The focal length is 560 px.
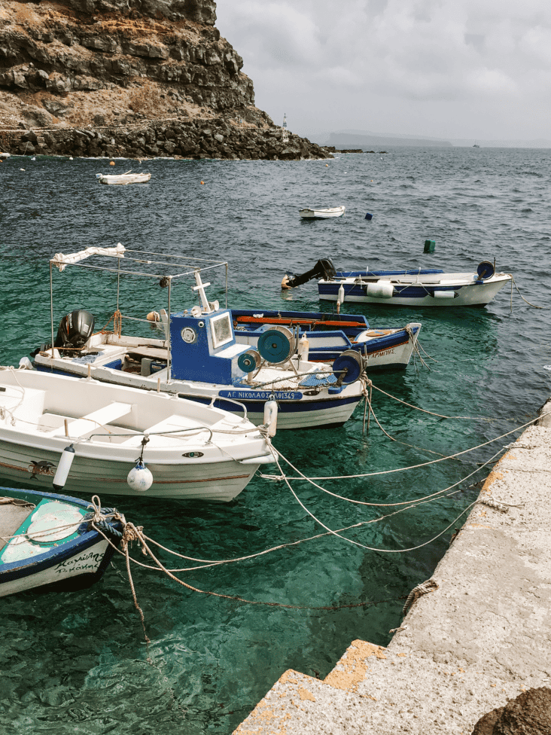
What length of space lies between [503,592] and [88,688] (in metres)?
4.95

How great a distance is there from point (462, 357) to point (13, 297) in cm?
1749

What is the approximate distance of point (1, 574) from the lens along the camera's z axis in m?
7.28

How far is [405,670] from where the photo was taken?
490 cm

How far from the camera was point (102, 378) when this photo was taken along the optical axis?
1299 centimetres

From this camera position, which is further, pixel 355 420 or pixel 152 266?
pixel 152 266

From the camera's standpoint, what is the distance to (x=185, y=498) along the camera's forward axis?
33.2 ft

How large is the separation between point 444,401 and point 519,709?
488 inches

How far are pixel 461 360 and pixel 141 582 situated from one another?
13920 mm

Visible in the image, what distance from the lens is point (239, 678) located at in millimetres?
6829

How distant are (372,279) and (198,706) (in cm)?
2047

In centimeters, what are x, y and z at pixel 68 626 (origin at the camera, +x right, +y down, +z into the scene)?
(-282, 352, 758)

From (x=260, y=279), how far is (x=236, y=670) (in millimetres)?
22578

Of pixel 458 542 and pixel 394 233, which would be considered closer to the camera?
pixel 458 542

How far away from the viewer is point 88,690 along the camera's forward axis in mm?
6647

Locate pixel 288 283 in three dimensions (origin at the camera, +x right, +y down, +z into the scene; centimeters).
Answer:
(61, -388, 2568)

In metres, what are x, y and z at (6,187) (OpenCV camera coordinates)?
(-26.10, -17.50, 54.16)

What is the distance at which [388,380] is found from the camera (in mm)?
16902

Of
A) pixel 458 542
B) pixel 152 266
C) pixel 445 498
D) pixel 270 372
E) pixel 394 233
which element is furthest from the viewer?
pixel 394 233

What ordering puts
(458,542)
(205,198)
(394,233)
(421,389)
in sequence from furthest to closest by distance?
(205,198), (394,233), (421,389), (458,542)

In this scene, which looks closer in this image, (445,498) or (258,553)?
(258,553)

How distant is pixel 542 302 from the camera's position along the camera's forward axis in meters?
26.3

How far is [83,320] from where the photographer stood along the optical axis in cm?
1457
